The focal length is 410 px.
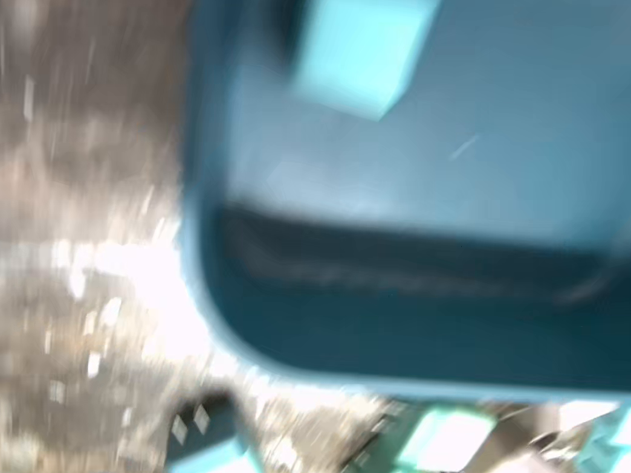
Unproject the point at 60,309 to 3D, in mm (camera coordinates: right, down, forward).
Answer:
(-120, 32, 177)

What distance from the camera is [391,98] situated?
0.150 meters

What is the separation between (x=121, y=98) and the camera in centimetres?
15.5

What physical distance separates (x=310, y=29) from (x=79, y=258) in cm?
13.0

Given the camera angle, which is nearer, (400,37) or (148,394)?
(400,37)

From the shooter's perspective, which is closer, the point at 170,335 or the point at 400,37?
the point at 400,37

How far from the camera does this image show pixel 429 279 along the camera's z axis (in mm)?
209

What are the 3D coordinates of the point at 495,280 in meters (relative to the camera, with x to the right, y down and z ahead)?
(0.091, 0.022, 0.218)

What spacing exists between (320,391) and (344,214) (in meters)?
0.099

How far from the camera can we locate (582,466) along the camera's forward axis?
0.940 feet

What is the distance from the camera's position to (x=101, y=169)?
162mm

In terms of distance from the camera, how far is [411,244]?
20.2 cm

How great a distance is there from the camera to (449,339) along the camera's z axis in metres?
0.178

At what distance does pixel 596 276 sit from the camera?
0.745 feet

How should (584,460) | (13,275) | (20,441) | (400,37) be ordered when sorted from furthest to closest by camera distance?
(584,460), (20,441), (13,275), (400,37)

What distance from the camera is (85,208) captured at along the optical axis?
0.165 metres

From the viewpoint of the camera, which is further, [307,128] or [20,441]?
[20,441]

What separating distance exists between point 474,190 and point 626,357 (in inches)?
3.66

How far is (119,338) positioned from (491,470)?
21.9cm

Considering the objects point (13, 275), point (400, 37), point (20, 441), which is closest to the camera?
point (400, 37)

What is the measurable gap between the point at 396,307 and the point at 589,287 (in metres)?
0.111

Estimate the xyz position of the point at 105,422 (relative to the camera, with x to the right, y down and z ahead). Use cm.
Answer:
(-11.4, 9.4, 20.3)

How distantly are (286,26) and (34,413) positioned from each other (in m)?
0.211
